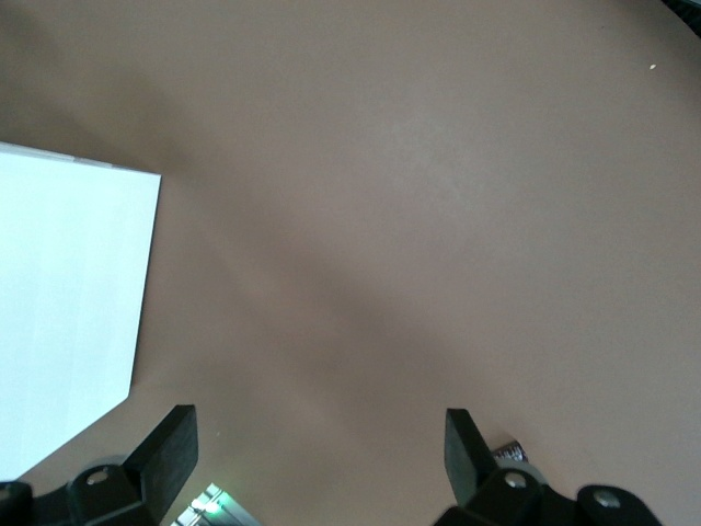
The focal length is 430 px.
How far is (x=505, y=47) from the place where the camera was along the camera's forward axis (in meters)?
0.545

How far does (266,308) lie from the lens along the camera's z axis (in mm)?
629

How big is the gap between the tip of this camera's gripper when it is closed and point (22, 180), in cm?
39.2

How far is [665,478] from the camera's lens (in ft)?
1.984

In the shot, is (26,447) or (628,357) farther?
(628,357)

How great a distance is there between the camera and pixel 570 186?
0.561m

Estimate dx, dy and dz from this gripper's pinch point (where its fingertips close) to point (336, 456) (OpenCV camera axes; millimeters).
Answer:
(-14, 236, 488)

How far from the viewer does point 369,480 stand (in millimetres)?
652

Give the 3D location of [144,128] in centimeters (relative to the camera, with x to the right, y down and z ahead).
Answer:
(-30.3, -19.7, 60.9)

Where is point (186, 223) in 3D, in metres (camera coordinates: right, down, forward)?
(-0.245, -0.061, 0.623)

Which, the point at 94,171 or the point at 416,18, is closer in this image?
the point at 94,171

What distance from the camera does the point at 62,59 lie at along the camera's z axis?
1.991ft

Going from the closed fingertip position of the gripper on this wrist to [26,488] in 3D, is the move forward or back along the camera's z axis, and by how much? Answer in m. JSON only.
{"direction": "back", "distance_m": 0.043}

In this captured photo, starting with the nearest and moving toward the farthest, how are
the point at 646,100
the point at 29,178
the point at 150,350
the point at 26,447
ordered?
the point at 29,178 < the point at 26,447 < the point at 646,100 < the point at 150,350

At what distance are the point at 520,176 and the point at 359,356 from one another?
33.7 cm

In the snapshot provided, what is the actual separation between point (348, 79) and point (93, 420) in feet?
1.918

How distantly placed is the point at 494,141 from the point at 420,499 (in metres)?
0.539

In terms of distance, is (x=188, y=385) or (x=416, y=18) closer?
(x=416, y=18)

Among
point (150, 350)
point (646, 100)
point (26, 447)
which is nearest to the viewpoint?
point (26, 447)

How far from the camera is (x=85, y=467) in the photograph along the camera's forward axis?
70.3 centimetres

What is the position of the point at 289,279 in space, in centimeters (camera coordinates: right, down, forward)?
(-9.2, 2.2, 61.9)

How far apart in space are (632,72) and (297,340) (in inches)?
22.56

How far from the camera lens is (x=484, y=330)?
1.972ft

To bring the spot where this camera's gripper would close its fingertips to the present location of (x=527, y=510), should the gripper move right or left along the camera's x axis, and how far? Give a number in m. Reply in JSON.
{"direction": "right", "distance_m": 0.050}

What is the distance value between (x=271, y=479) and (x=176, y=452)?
24.02 inches

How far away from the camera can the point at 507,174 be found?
567 millimetres

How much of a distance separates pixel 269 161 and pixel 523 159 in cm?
34.5
